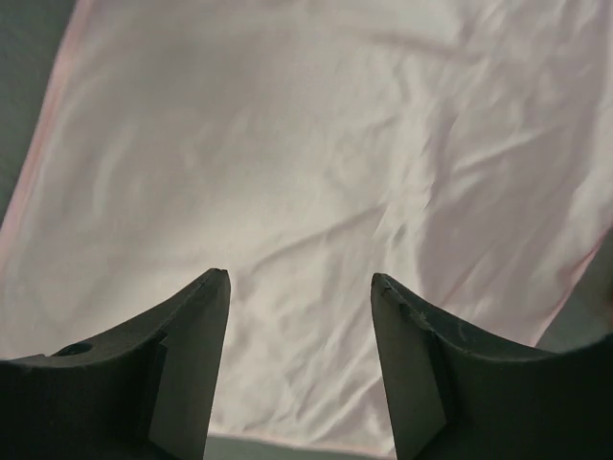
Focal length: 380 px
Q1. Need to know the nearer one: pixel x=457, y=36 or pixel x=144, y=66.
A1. pixel x=144, y=66

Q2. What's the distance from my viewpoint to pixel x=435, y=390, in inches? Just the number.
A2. 3.1

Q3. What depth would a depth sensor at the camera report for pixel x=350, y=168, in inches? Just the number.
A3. 11.1

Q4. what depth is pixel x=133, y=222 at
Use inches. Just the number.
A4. 9.9

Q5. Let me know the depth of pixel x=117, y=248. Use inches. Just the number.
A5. 10.0

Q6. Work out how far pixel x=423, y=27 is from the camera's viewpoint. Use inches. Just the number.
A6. 10.3

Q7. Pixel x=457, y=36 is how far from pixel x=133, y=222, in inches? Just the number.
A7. 10.4

